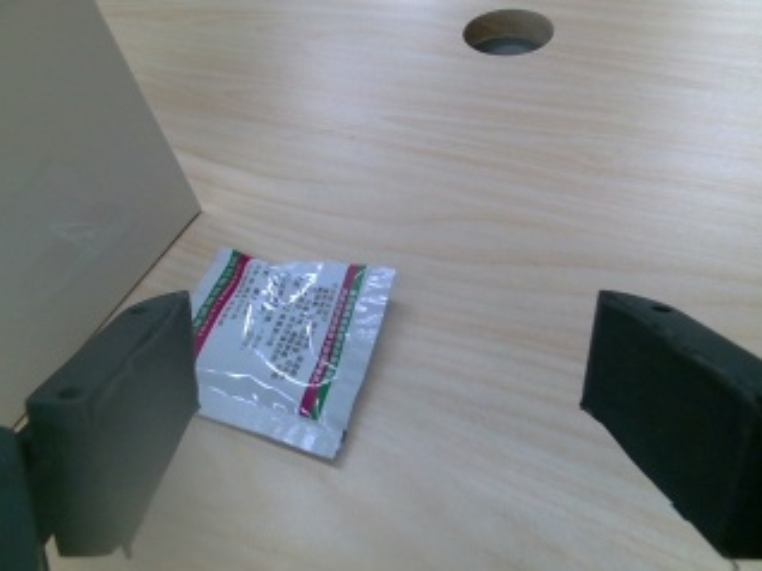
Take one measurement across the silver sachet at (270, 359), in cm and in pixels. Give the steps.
Actual span ≈ 6.7 cm
Edges: (248, 431), (302, 261)
Apparent span = √((302 − 248)² + (431 − 261)²) = 178 px
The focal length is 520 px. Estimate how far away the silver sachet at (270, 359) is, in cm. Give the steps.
Distance = focal length × actual span ÷ apparent span = 520 × 6.7 ÷ 178 = 19.6 cm
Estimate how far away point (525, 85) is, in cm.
26.3
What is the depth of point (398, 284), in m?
0.204
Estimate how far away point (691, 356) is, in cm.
7.3
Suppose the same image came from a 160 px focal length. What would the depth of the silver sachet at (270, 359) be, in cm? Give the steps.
Distance = focal length × actual span ÷ apparent span = 160 × 6.7 ÷ 178 = 6.0 cm
